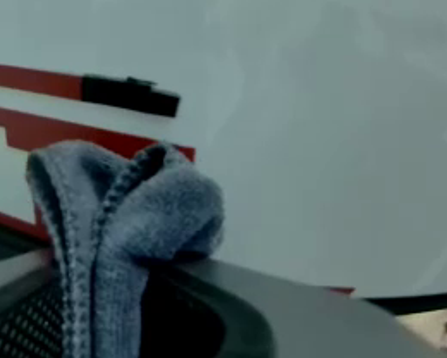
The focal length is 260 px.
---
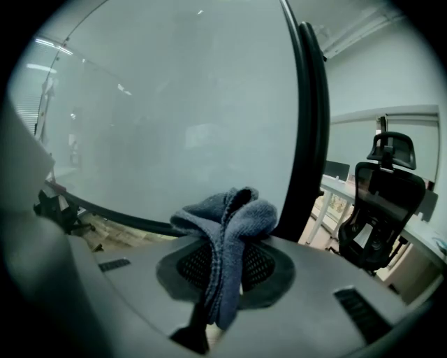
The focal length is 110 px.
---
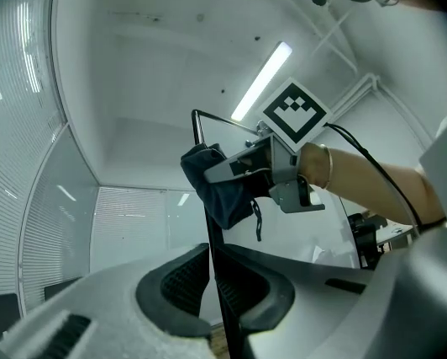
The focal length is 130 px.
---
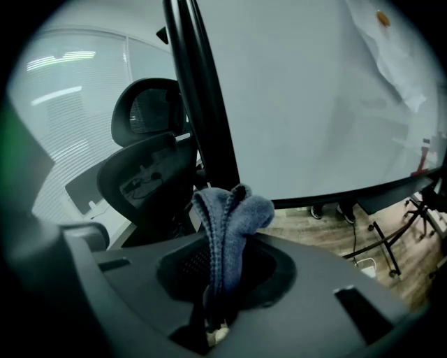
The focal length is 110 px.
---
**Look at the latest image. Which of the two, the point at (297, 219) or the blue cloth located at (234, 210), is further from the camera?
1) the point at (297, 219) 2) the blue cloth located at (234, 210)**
1) the point at (297, 219)

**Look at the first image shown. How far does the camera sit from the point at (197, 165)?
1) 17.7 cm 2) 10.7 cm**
2) 10.7 cm

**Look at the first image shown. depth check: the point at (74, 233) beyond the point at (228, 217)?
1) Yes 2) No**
2) No

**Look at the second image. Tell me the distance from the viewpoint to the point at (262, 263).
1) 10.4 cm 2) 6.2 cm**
2) 6.2 cm

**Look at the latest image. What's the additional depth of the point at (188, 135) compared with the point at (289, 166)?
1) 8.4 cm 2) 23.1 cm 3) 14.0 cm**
2) 23.1 cm

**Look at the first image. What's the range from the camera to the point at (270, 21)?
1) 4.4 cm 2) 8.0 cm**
2) 8.0 cm

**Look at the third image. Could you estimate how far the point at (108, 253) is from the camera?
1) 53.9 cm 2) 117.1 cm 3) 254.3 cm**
2) 117.1 cm

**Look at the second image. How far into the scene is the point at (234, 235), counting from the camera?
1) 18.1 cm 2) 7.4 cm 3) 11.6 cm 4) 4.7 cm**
2) 7.4 cm

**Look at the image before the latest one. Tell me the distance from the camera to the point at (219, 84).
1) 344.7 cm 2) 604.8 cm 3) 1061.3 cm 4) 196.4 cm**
4) 196.4 cm

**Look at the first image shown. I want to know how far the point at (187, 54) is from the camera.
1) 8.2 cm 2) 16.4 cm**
1) 8.2 cm

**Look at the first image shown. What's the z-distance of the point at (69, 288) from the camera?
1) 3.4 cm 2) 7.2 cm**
2) 7.2 cm

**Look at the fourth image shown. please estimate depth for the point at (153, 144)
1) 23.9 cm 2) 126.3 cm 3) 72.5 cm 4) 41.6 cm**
1) 23.9 cm

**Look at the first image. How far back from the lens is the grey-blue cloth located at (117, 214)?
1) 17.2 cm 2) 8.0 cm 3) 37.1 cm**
2) 8.0 cm

